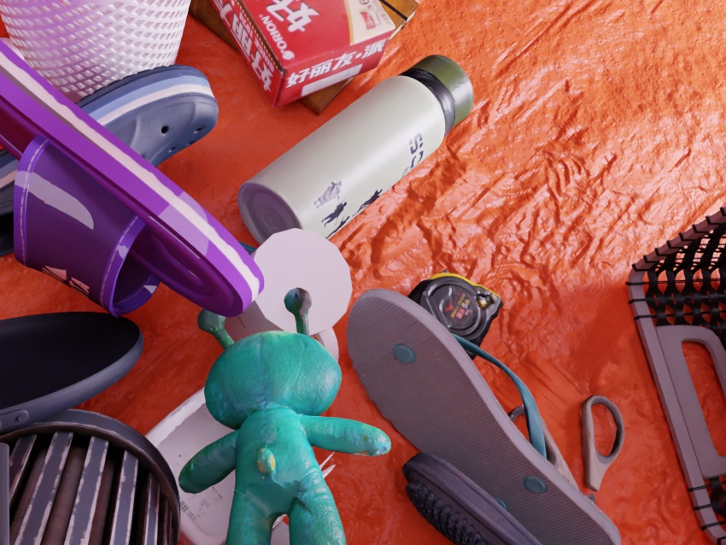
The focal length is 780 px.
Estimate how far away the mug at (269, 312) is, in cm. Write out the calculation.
Opposite edges: (272, 234), (337, 359)
Actual span across the view ≈ 10.3 cm
Apparent span = sqrt((337 - 272)^2 + (359 - 234)^2) = 141 px
Depth = focal length * actual span / apparent span = 780 * 10.3 / 141 = 57.0 cm
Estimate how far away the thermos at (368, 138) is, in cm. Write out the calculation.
Opposite edges: (252, 235), (466, 75)
Actual span across the view ≈ 22.4 cm
Apparent span = sqrt((466 - 252)^2 + (235 - 75)^2) = 267 px
Depth = focal length * actual span / apparent span = 780 * 22.4 / 267 = 65.4 cm
